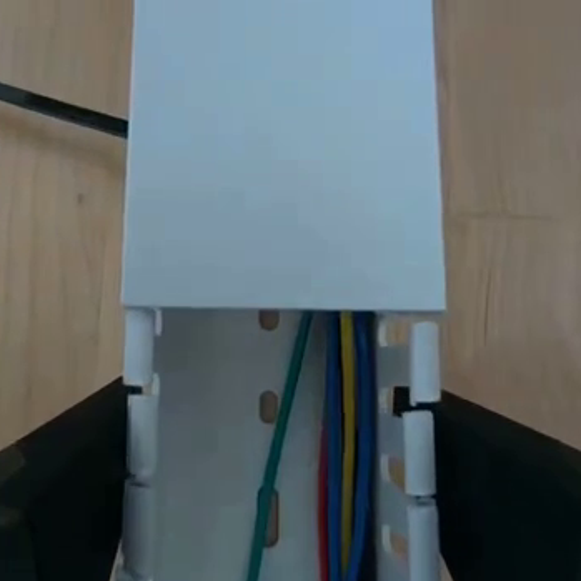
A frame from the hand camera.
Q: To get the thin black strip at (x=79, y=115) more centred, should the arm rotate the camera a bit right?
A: no
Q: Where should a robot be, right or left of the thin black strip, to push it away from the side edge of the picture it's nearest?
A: left
